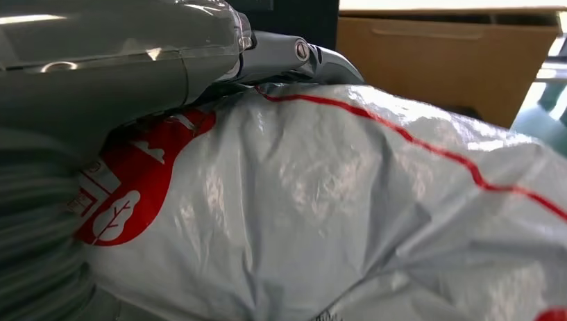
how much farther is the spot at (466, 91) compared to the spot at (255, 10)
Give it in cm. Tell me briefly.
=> Around 6.5 cm deeper.
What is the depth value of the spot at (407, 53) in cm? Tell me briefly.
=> The spot at (407, 53) sits about 32.0 cm away.
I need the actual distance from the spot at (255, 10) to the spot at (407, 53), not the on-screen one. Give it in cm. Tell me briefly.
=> roughly 17.0 cm
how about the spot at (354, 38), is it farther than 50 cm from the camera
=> No
